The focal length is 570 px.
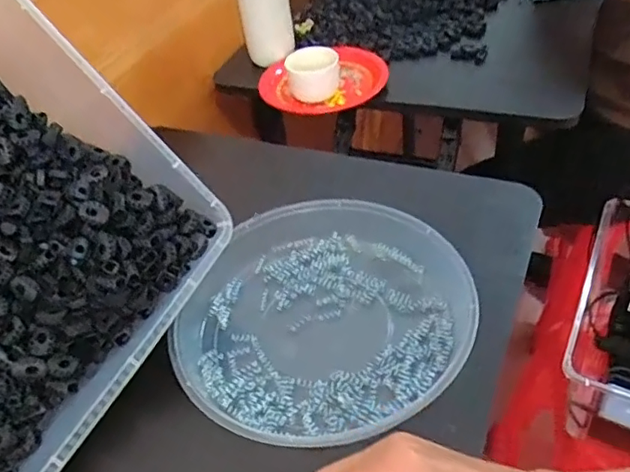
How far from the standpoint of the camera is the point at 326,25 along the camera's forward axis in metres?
0.847

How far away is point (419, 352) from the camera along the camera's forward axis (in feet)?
1.431

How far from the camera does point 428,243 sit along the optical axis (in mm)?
495

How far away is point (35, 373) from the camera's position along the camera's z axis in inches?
15.64

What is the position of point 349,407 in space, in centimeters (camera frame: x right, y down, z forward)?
(2.5, 12.4, 41.0)

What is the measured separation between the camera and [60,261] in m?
0.425

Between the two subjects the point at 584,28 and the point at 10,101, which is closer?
the point at 10,101

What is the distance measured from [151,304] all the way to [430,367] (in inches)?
8.46

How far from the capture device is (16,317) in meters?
0.407

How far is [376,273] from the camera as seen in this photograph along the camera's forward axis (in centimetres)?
50.4

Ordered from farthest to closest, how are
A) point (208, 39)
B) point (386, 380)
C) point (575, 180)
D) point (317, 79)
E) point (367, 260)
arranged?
point (575, 180)
point (208, 39)
point (317, 79)
point (367, 260)
point (386, 380)

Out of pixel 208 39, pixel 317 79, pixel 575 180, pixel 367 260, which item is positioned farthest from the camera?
pixel 575 180

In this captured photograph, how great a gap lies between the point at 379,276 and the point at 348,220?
0.065m

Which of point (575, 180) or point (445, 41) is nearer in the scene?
point (445, 41)

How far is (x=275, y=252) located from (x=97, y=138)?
184 mm

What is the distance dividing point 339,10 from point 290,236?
48.7cm

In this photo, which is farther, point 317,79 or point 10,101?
point 317,79

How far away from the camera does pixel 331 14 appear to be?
2.853 ft

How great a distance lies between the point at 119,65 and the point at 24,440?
2.046 ft

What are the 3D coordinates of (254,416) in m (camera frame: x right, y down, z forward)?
(-0.044, 0.131, 0.413)

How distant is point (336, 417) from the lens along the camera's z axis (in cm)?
40.5

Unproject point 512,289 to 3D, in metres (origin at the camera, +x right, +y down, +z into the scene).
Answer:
(0.320, 0.087, 0.920)

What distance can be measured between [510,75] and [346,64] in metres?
0.264
